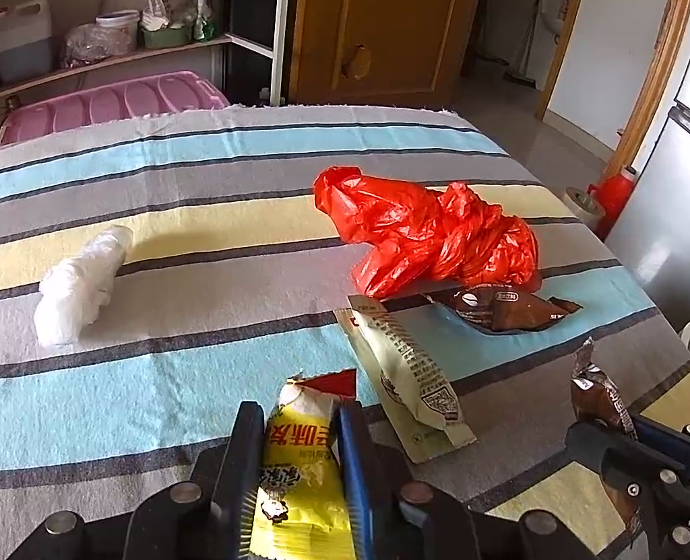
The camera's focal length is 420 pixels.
Which is the far one, the red bag seen at column 433, row 233 or the spot at pixel column 529, row 47? the spot at pixel column 529, row 47
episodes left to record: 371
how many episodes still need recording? 371 episodes
Work out how far the white wad seen at column 76, row 290 is from the camera's viewpoint. 14.8 centimetres
Ranking the beige sachet seen at column 410, row 374 and the spot at pixel column 316, row 289 by distance from the camera, which comes out farther? the spot at pixel column 316, row 289
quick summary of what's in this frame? A gripper is at a table with a striped cloth, with several wrappers and crumpled plastic bags lying on it.
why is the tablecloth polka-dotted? It isn't polka-dotted, the tablecloth has stripes.
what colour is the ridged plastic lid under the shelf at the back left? pink
